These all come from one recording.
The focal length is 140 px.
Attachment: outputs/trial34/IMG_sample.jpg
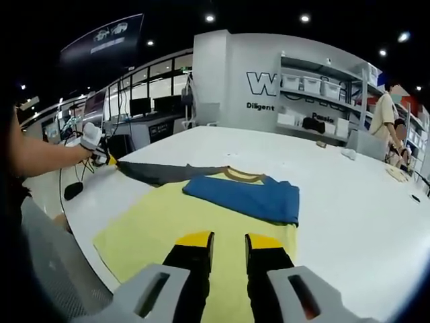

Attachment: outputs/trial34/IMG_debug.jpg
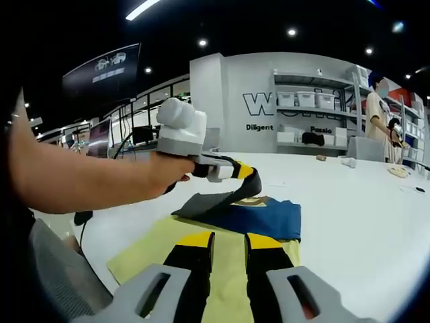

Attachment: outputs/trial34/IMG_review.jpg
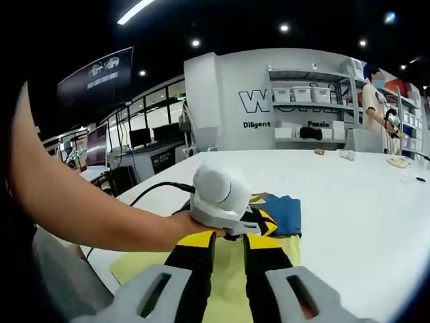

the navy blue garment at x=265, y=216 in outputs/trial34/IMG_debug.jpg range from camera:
0.34 m
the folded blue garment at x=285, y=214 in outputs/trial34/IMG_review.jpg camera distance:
0.31 m
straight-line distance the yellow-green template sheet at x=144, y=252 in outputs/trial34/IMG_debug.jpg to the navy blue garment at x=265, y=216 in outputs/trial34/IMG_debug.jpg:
0.30 m
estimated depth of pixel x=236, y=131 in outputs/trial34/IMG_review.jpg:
2.75 m
